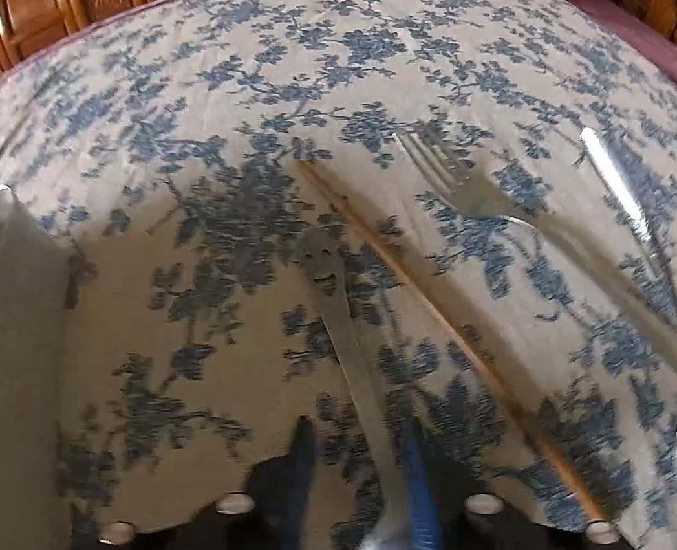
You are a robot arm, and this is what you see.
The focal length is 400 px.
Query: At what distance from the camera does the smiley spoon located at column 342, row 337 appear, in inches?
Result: 5.6
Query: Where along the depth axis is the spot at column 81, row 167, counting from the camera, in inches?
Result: 8.5
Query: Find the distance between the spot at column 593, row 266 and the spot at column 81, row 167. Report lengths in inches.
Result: 11.8
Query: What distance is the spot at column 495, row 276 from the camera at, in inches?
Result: 6.1
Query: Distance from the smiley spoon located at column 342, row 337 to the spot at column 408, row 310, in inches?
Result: 1.1
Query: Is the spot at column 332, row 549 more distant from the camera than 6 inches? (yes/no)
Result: No.
